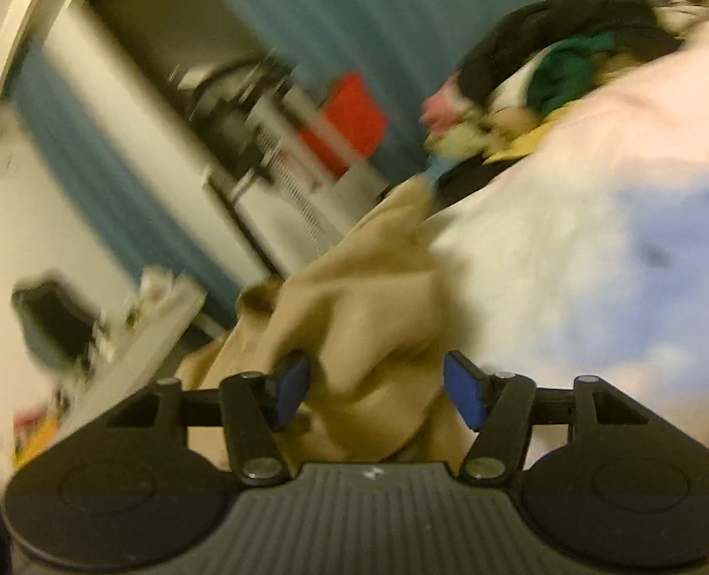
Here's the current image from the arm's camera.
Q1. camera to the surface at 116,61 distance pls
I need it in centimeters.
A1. approximately 129.3 cm

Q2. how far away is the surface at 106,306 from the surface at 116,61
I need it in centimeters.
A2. approximately 118.6 cm

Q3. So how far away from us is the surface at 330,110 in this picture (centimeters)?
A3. approximately 90.5 cm

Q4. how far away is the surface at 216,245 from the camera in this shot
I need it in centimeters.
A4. approximately 174.3 cm

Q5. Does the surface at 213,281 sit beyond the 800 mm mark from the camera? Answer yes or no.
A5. yes

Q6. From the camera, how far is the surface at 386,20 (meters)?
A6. approximately 1.020 m

